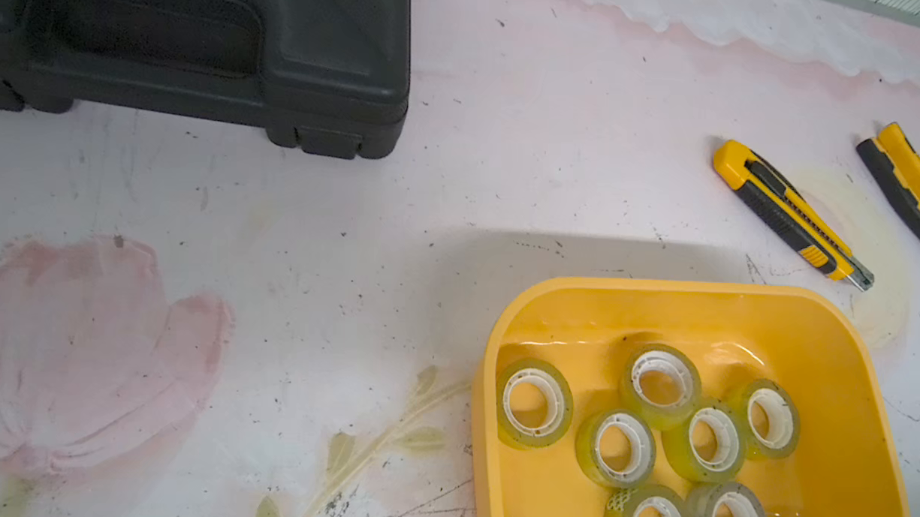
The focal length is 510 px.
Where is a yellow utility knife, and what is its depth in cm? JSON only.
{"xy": [758, 184], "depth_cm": 37.7}
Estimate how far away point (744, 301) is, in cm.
29.4
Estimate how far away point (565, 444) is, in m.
0.293
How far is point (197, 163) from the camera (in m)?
0.272
